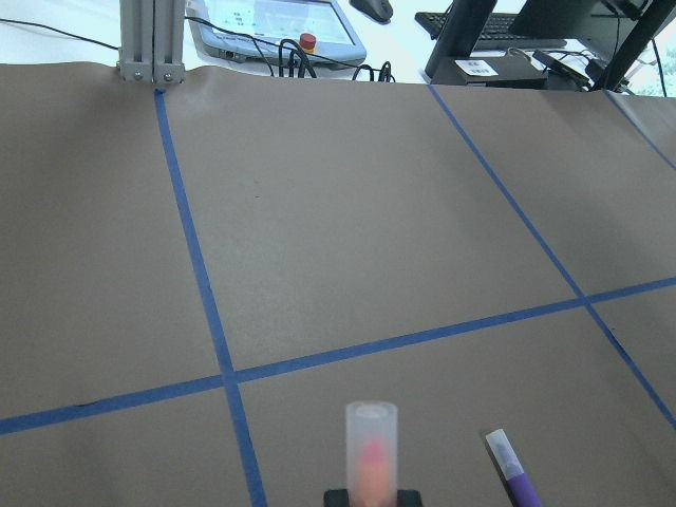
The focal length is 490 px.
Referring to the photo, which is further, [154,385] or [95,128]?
[95,128]

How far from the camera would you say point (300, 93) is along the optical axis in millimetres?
637

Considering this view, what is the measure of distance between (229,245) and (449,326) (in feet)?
0.719

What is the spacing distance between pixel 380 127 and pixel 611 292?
0.342 m

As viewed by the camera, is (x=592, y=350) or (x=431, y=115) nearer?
(x=592, y=350)

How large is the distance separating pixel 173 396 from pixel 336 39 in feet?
2.501

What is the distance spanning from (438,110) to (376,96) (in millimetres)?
97

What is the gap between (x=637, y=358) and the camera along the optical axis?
20.03 inches

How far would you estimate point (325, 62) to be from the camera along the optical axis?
2.818ft

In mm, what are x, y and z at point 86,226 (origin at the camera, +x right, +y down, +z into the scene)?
(-216, -25, 419)

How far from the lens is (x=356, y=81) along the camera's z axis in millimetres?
695

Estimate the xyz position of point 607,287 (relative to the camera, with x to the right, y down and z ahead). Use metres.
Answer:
(0.313, 0.037, 0.568)

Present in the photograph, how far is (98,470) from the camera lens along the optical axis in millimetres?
308

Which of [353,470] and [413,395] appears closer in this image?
[353,470]

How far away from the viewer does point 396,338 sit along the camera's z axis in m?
0.438

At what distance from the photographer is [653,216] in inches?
27.49

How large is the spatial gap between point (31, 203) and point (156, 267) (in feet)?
0.402

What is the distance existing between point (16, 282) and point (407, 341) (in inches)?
12.53

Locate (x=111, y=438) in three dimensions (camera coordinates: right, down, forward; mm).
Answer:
(-149, 121, 322)

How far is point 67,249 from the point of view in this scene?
400mm

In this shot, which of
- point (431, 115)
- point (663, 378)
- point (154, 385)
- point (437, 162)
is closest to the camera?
point (154, 385)

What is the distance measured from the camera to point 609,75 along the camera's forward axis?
102.4 cm

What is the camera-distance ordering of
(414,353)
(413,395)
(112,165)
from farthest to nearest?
1. (112,165)
2. (414,353)
3. (413,395)
